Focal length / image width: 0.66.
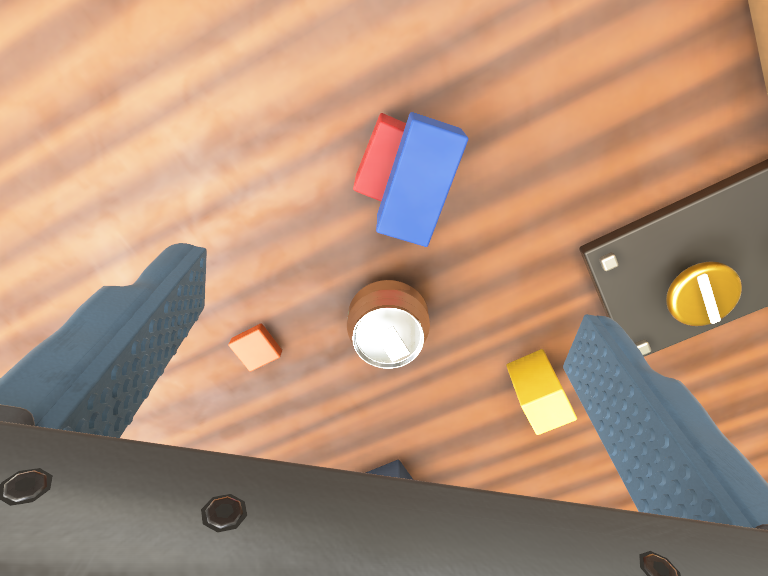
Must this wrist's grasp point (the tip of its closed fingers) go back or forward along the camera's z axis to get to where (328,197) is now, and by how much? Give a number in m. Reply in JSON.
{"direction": "forward", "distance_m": 0.180}

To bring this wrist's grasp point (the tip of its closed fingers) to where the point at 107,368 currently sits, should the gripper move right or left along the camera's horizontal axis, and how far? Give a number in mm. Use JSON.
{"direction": "left", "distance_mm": 53}

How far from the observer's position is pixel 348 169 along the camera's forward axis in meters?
0.32

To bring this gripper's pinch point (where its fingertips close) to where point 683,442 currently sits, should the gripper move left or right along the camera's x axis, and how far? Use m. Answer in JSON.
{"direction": "right", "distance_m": 0.058}

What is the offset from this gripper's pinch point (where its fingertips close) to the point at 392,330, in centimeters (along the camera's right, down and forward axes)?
(0.2, 2.1, 17.8)

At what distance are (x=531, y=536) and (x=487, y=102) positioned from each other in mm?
286

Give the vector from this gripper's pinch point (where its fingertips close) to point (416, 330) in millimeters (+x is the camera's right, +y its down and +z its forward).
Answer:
(18, 21, 179)

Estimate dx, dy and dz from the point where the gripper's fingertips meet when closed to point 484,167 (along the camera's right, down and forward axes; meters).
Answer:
(0.060, -0.083, 0.171)

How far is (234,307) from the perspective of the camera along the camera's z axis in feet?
1.21

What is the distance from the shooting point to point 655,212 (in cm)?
33.4

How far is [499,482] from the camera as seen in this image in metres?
0.45

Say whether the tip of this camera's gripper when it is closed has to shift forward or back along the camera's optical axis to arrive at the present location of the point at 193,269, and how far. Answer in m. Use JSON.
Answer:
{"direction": "back", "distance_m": 0.019}

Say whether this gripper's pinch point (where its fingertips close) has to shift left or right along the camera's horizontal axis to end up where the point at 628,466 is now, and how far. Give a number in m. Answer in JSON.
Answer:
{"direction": "right", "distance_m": 0.053}

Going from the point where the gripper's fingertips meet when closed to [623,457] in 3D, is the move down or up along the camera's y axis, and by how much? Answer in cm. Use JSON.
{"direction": "down", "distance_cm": 3.3}

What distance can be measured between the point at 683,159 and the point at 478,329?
17.1 centimetres

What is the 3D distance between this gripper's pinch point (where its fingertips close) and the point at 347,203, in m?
0.19

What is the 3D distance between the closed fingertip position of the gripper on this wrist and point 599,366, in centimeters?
5.8

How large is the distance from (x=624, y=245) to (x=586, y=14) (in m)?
0.14

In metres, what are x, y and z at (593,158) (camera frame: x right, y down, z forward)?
(0.131, -0.081, 0.321)

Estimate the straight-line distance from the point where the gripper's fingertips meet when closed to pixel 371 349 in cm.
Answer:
18.9
